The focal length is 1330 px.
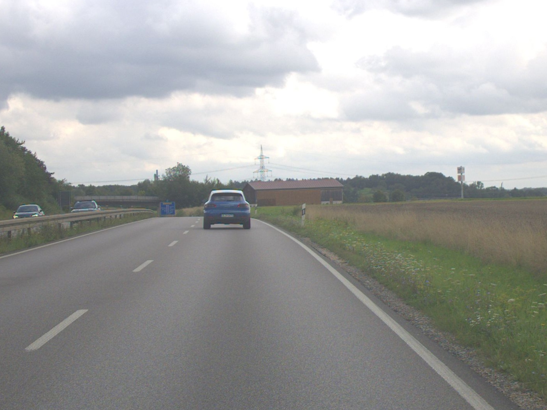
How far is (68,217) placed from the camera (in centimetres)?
4797

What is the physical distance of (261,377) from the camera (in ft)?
34.7

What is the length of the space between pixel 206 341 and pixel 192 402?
12.4 feet

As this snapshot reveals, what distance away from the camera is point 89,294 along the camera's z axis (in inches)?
753

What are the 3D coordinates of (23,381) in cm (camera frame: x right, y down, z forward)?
(-196, 138, 1049)

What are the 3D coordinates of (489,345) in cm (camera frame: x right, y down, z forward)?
(205, 133, 1266)

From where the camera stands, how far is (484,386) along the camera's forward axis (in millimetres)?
10423

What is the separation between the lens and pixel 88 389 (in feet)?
33.2

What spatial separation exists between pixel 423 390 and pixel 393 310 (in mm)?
6456

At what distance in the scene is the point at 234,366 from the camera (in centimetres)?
1126

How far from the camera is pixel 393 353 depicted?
40.5 feet

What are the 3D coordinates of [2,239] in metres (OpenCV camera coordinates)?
(-7.24, 0.91, 35.65)

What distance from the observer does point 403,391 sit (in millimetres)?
10041

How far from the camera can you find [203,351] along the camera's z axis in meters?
12.4

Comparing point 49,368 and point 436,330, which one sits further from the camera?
point 436,330

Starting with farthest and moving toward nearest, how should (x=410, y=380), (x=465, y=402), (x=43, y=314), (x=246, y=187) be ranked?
1. (x=246, y=187)
2. (x=43, y=314)
3. (x=410, y=380)
4. (x=465, y=402)

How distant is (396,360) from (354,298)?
6.64m

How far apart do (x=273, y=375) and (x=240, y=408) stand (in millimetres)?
1662

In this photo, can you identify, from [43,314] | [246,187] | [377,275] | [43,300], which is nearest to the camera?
[43,314]

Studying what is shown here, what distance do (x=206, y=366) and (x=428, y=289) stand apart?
7410mm

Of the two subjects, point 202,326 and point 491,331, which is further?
point 202,326

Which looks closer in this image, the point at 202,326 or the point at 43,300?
the point at 202,326

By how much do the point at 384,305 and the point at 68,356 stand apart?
6.08m
